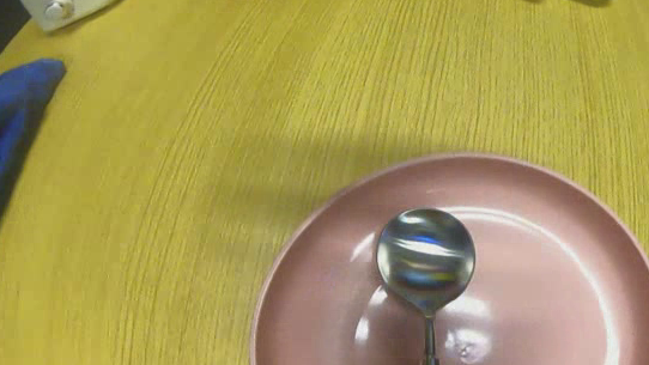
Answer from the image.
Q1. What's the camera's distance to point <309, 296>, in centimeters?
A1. 16.2

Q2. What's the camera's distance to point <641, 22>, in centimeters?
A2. 25.0

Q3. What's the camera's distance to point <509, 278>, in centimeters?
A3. 15.8

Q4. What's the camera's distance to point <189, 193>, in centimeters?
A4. 20.6

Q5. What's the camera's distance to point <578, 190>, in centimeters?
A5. 15.3

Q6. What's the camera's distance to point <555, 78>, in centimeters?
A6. 22.2

